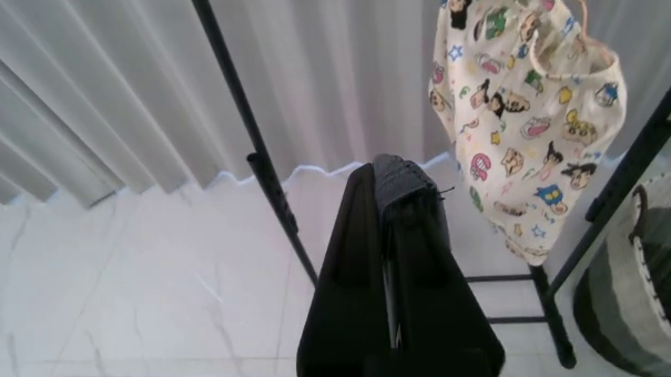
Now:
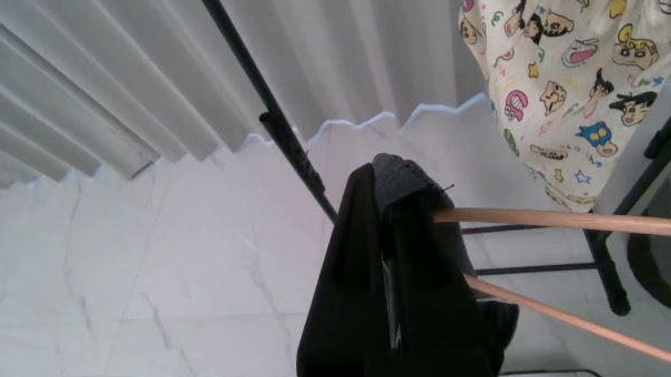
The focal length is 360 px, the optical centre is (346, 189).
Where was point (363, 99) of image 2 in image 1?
[336, 148]
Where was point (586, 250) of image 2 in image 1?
[537, 304]
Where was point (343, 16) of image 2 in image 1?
[326, 72]
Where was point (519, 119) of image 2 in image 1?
[483, 178]
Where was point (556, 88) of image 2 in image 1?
[514, 154]
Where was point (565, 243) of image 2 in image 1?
[519, 297]
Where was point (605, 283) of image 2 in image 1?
[553, 336]
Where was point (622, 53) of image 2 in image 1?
[570, 131]
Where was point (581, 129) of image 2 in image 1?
[538, 189]
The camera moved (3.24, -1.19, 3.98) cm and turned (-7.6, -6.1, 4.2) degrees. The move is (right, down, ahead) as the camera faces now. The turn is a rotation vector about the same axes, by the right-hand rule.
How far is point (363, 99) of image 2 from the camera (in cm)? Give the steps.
In image 1: (336, 148)
Lens distortion: small
With the camera's turn undone = (336, 148) rotated by (7.6, 6.1, -4.2) degrees = (370, 98)
Disparity in x = 370 - 363 = 7 px, too small to triangulate
Depth by eye ~ 141.6 cm
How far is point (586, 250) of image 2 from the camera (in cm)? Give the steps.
In image 1: (537, 304)
Lens distortion: small
With the camera's turn undone = (537, 304) rotated by (7.6, 6.1, -4.2) degrees = (589, 243)
Disparity in y = 243 - 250 = -7 px, too small to triangulate
Depth by eye ~ 104.4 cm
